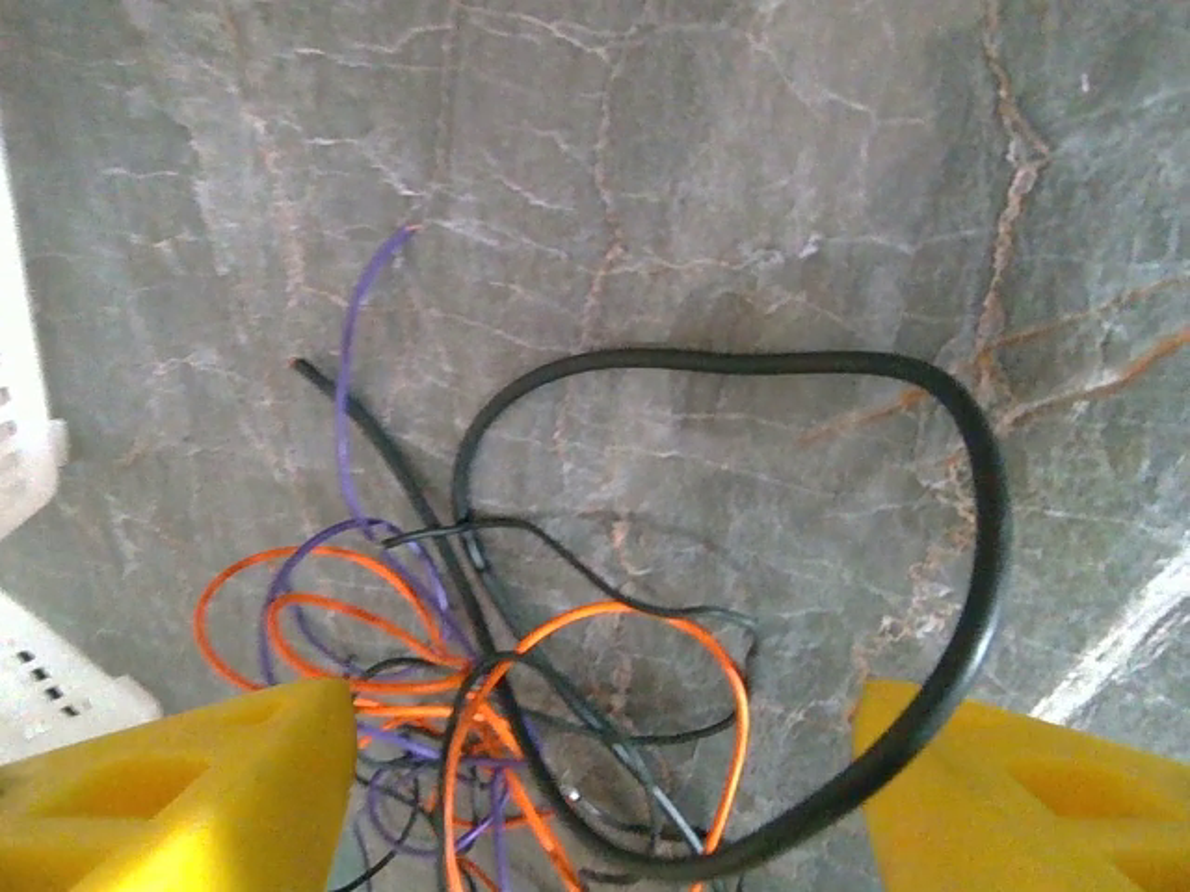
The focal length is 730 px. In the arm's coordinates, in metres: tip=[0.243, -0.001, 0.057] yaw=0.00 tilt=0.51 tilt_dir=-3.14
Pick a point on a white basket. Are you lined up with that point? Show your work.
White basket: pixel (30, 437)
Going straight down, the gripper lands at: (726, 545)
Error right in the picture ~ -0.196 m
Error up in the picture ~ -0.016 m (measured in the arm's xy plane; from this camera angle, the point appears above the landing spot)
Picture right, in the arm's axes = (cos(yaw), sin(yaw)) = (cos(0.00), sin(0.00)) = (1.000, 0.000)
Picture up, in the arm's axes = (-sin(yaw), cos(yaw)) = (0.000, 1.000)
Move = error right * picture right + error up * picture up = -0.196 * (1.000, 0.000) + (-0.016) * (0.000, 1.000) = (-0.196, -0.016) m
Goal = tip + move = (0.243, -0.001) + (-0.196, -0.016) = (0.047, -0.017) m
Distance to move = sqrt((-0.196)**2 + (-0.016)**2) = 0.197 m
Lined up (within 0.02 m)? 0.197 >= 0.02, so no
